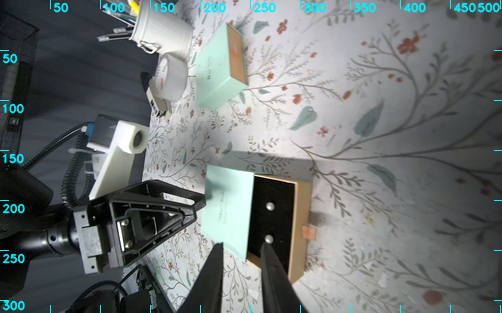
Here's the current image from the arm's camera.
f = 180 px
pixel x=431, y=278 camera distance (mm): 118
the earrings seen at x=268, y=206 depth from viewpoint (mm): 187
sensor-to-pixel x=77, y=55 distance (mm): 522
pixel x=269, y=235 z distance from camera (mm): 184
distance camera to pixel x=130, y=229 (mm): 176
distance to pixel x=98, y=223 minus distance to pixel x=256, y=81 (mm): -90
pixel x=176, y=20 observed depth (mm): 395
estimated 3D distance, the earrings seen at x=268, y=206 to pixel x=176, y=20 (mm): 430
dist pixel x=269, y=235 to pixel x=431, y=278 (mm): 119
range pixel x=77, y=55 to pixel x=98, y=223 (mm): 607
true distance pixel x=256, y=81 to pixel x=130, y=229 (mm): 228
